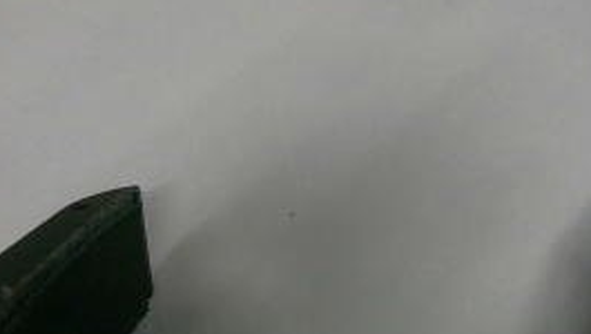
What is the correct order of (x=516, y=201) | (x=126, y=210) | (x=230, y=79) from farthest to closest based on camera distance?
(x=230, y=79) > (x=516, y=201) > (x=126, y=210)

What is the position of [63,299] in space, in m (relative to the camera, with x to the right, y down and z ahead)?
(-0.030, 0.017, 0.066)

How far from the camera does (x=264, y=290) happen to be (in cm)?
10.0

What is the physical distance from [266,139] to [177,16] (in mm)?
46

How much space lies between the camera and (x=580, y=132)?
110 mm

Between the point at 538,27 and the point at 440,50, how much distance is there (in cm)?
2.8

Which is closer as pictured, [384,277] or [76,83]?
[384,277]

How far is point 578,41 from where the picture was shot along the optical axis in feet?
0.40

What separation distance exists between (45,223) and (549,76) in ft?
0.38

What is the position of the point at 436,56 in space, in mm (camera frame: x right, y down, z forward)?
(36, -29, 122)

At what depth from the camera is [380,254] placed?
0.10 meters

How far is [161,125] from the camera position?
12.0cm

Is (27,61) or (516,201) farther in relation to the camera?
(27,61)

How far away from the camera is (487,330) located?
9.3 cm

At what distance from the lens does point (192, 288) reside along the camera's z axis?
10.2cm

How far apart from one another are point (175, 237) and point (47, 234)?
3.7 cm

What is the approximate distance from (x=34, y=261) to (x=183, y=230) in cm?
4.4

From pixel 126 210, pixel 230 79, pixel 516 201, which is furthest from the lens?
pixel 230 79

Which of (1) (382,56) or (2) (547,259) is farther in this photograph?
(1) (382,56)

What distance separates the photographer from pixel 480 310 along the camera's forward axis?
9.5 cm

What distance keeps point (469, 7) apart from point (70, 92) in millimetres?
106

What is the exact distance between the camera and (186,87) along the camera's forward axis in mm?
124

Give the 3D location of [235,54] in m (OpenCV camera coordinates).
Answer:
(-0.015, -0.029, 0.128)
